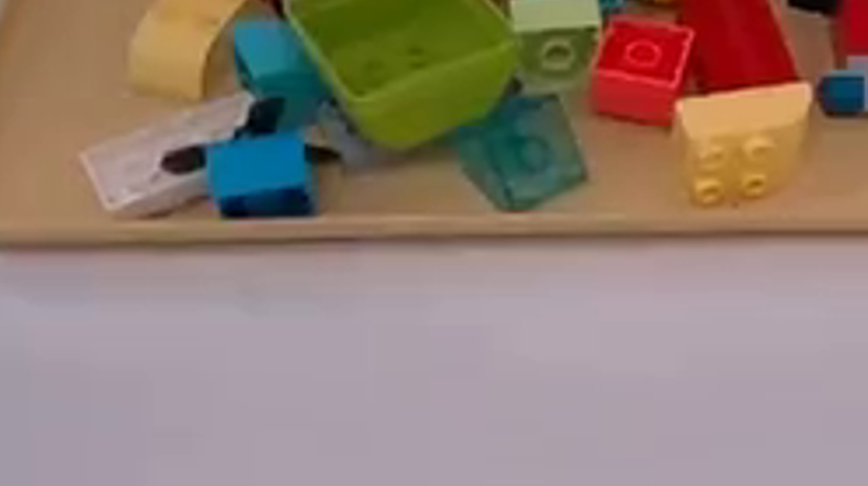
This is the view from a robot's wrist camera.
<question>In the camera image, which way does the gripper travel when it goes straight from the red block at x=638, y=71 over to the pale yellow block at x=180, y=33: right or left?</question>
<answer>left</answer>
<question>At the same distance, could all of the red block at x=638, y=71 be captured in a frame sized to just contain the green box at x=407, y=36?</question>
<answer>yes</answer>
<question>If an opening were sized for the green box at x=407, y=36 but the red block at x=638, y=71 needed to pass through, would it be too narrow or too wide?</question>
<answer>too wide</answer>
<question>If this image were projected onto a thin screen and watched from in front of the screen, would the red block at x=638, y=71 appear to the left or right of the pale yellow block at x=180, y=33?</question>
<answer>right</answer>
